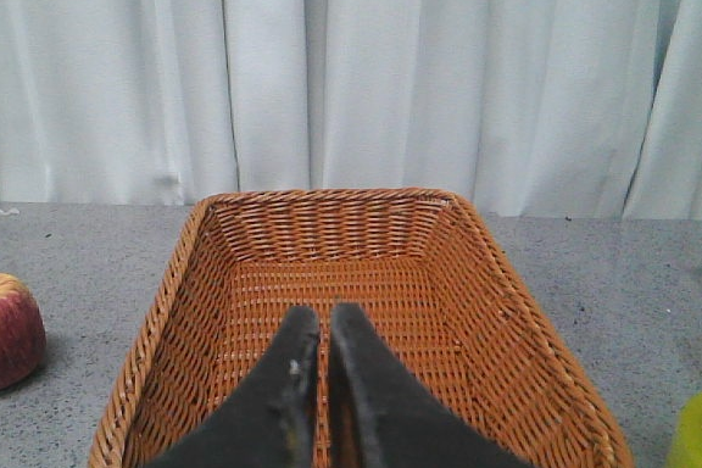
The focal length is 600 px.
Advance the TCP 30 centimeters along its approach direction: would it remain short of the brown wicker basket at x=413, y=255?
yes
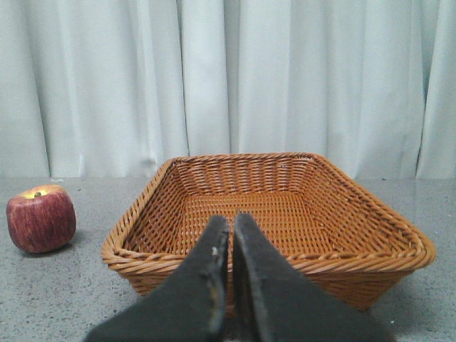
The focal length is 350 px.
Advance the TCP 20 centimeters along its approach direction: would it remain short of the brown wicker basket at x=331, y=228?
yes
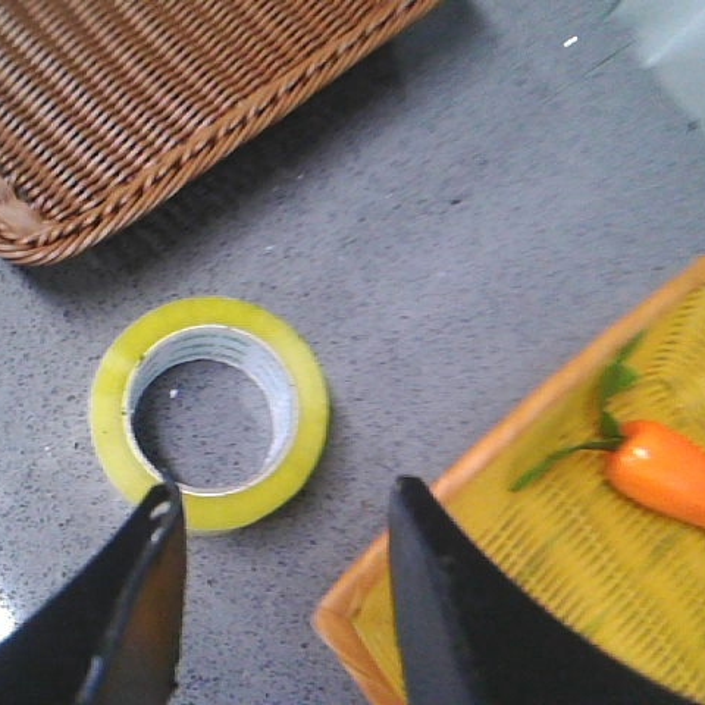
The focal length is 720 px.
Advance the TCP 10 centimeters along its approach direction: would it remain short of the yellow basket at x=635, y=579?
yes
